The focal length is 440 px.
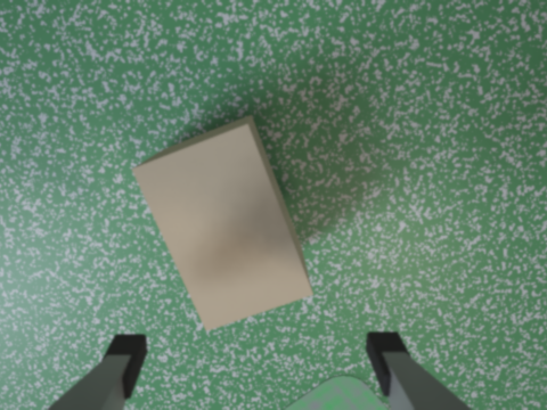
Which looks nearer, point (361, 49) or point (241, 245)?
point (241, 245)

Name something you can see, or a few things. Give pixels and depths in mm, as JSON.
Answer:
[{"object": "block", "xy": [226, 223], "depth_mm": 165}]

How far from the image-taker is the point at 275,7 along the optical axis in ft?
0.64

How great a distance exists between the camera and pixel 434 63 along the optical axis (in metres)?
0.20

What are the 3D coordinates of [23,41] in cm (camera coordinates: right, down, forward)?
(-11.2, -7.3, 19.5)

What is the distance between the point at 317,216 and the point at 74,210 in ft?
0.39

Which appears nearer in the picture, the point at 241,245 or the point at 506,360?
the point at 241,245

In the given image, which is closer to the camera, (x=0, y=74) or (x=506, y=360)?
(x=0, y=74)

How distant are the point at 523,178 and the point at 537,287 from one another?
0.195 ft

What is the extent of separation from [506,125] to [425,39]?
56mm

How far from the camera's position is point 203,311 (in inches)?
6.85

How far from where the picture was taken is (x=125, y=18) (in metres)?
0.19

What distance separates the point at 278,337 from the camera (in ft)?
0.78

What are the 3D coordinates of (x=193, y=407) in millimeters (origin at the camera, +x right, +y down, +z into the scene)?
(-45, 113, 246)

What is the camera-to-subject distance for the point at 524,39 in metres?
0.20

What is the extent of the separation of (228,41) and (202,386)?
180 mm

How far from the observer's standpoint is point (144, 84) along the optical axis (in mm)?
201

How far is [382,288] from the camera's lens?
230 mm
